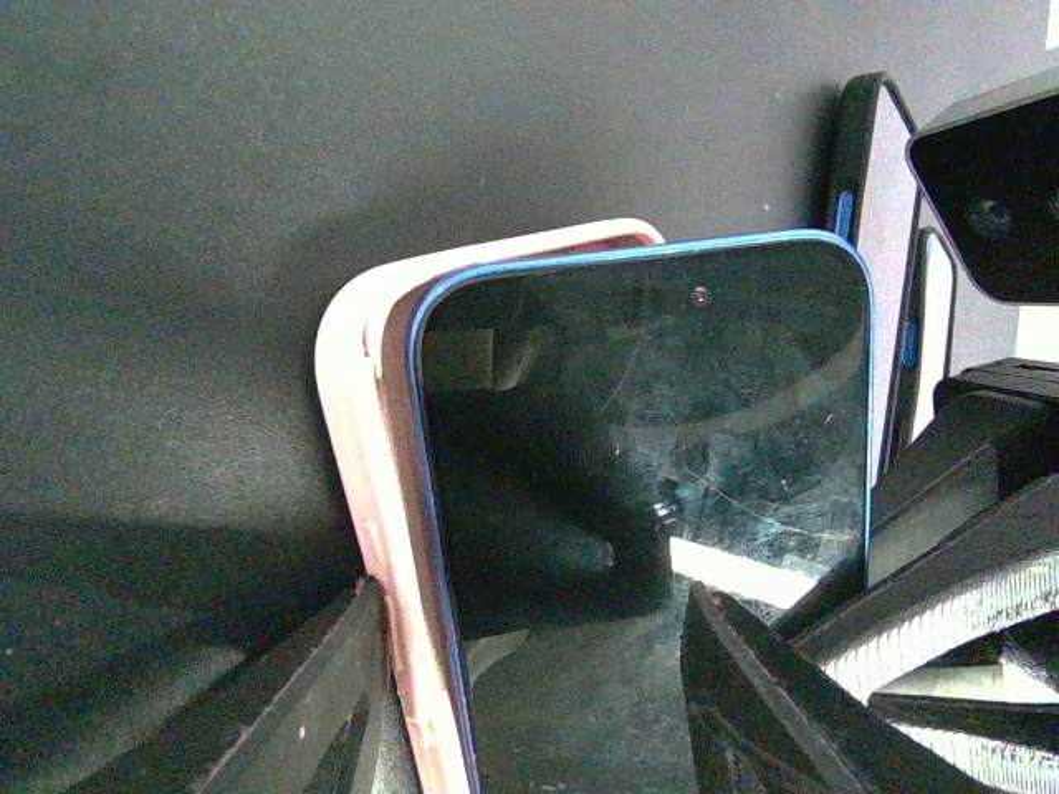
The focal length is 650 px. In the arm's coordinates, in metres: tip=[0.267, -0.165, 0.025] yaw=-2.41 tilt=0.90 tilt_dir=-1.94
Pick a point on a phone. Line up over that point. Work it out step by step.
Phone: at (649, 429)
Spot straight below the gripper: (535, 626)
Gap right in the image ≈ 0.010 m
Gap up in the image ≈ 0.030 m
Image right, in the arm's axes = (cos(yaw), sin(yaw)) = (cos(-2.41), sin(-2.41)) = (-0.744, -0.668)
Image up, in the arm's axes = (-sin(yaw), cos(yaw)) = (0.668, -0.744)
Move = gap right × image right + gap up × image up = 0.010 × (-0.744, -0.668) + 0.030 × (0.668, -0.744) = (0.013, -0.029) m
New position = tip + move = (0.267, -0.165) + (0.013, -0.029) = (0.280, -0.194) m
Distance to move = √(0.013² + (-0.029)²) = 0.032 m
Lined up already (within 0.02 m)? 0.032 ≥ 0.02, so no
